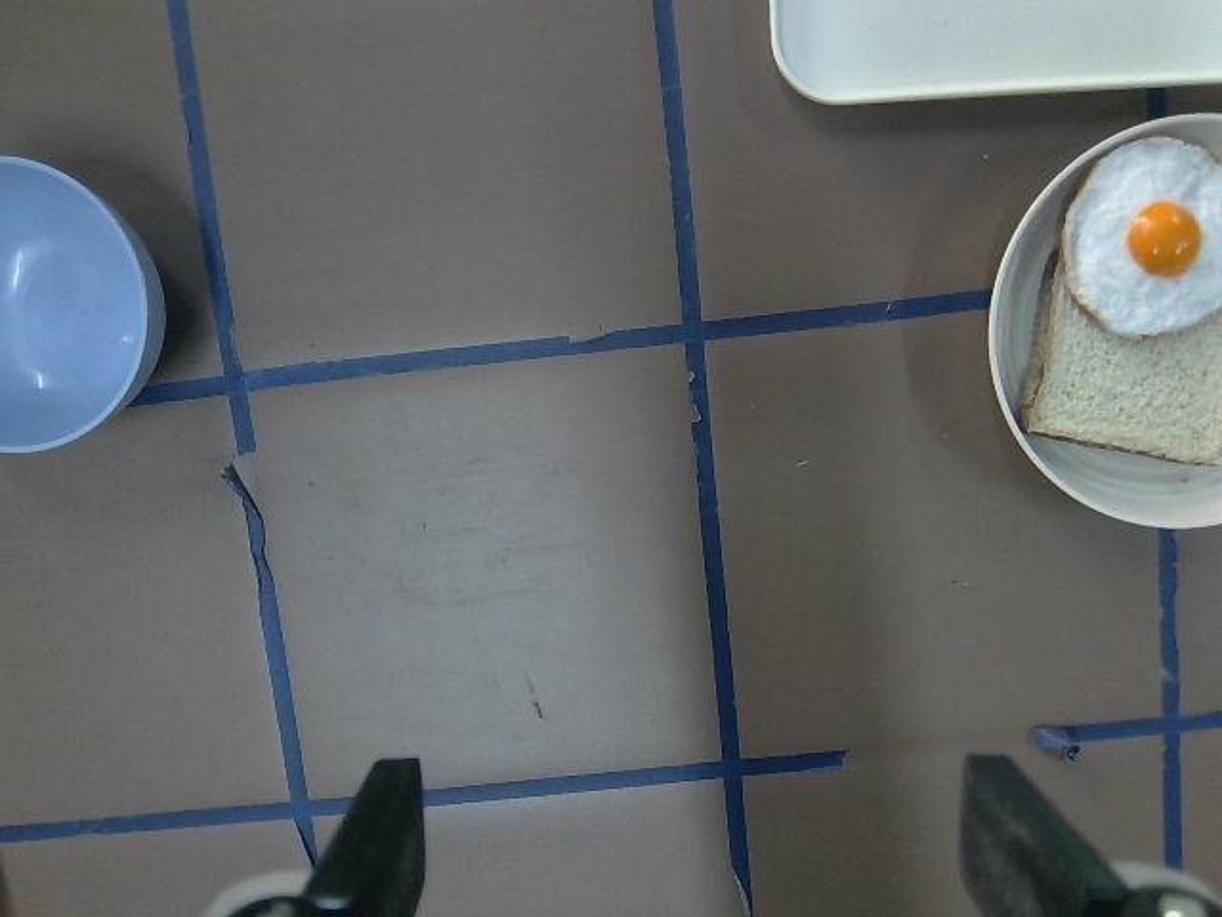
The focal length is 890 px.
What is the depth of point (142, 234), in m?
0.452
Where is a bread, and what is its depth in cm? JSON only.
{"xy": [1104, 390], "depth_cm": 43.5}
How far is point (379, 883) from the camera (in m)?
0.120
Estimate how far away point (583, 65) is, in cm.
44.0
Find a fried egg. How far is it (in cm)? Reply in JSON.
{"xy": [1142, 220], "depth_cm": 41.7}
